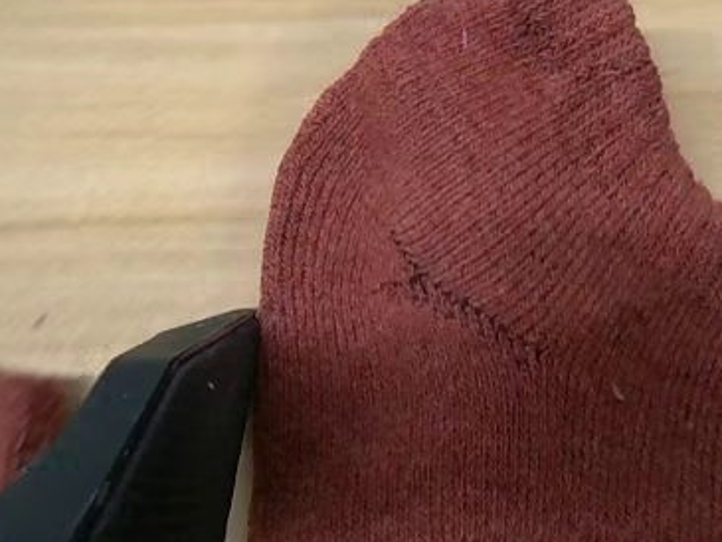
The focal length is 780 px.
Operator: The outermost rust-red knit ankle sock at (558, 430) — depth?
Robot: 9.4 centimetres
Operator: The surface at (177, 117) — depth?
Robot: 13.4 centimetres
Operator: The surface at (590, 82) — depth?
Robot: 10.3 centimetres
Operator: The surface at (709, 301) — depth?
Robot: 9.5 centimetres
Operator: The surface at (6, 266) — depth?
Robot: 12.7 centimetres
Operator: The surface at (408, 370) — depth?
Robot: 9.8 centimetres
